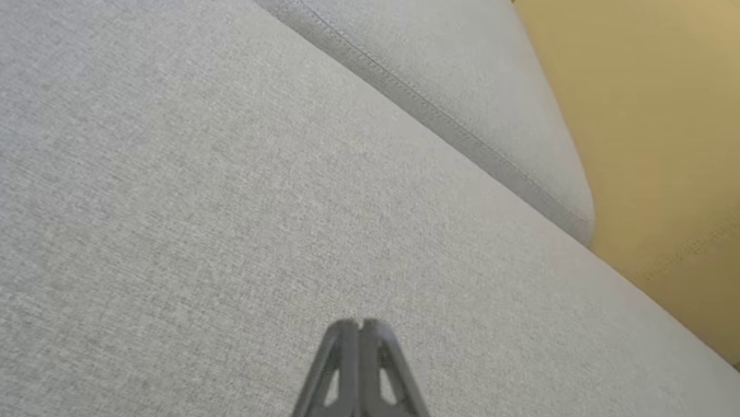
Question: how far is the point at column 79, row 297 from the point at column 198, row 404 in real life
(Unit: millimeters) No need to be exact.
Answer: 54 millimeters.

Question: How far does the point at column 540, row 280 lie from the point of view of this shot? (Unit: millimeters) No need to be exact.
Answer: 389 millimeters.

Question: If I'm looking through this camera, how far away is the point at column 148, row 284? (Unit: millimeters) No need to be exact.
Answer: 194 millimeters.

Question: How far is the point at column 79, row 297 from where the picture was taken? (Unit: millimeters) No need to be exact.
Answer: 175 millimeters.

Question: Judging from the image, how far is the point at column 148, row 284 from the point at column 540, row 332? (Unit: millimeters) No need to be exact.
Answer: 244 millimeters.

